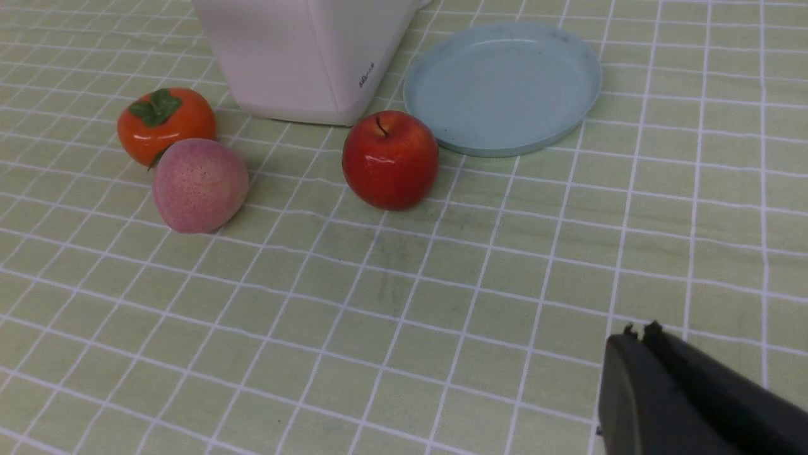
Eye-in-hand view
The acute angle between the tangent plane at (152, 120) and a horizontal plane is 10 degrees.
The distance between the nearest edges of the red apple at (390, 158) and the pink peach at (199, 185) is 9.2 centimetres.
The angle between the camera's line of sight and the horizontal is 50 degrees.
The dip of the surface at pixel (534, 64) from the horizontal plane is 0 degrees.
